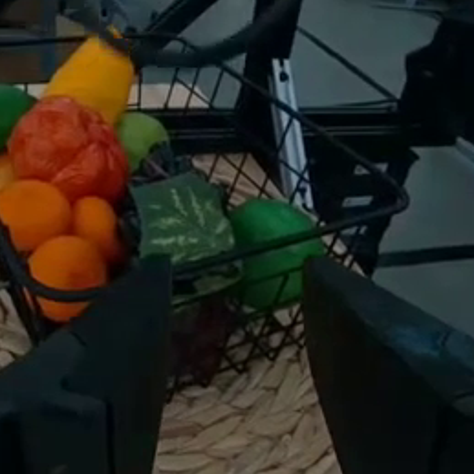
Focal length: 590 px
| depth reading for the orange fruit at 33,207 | 32.2 centimeters |
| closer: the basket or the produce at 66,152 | the produce |
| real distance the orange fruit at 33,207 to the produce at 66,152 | 3.9 centimeters |
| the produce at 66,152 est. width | 7.1 centimeters |
